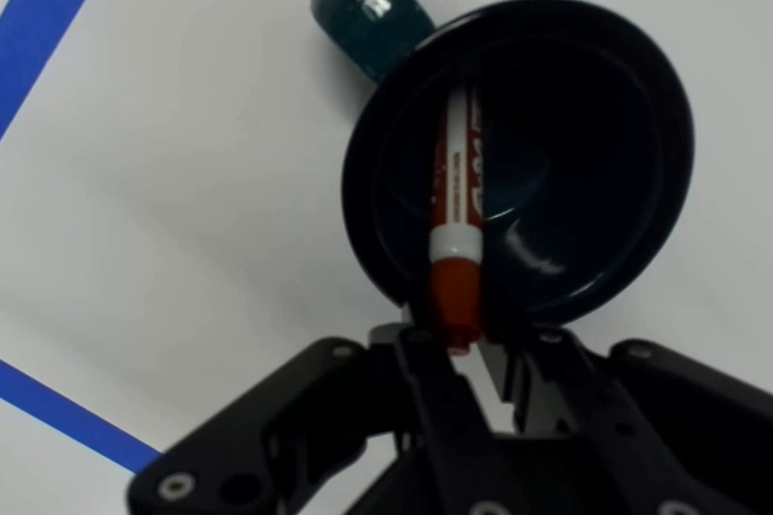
Operator: depth from camera for the cup seen at x=677, y=157
Robot: approx. 16.1 cm
Operator: In this image, is the marker seen at x=457, y=189 narrower than 4 cm? Reply YES or NO.
Robot: YES
Operator: What's the spatial distance between the cup seen at x=677, y=157 and the marker seen at x=457, y=189?
Robot: approx. 6.7 cm
